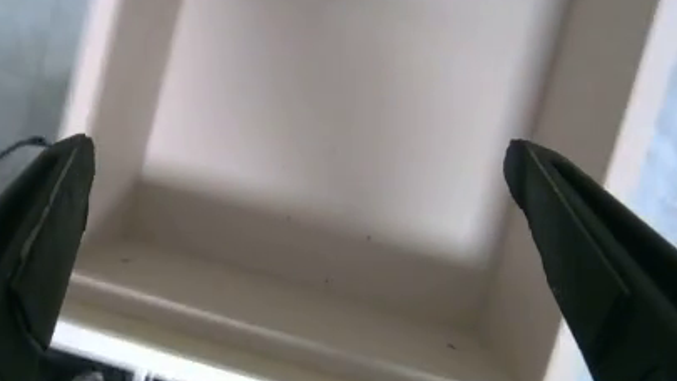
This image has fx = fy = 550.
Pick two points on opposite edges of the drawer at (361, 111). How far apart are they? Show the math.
True span ≈ 35.8 cm
Edges: (83, 43), (632, 177)
Span in pixels = √((632 − 83)² + (177 − 43)²) = 565 px
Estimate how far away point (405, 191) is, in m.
0.470
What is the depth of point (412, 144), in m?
0.469
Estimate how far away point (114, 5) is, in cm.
36.8
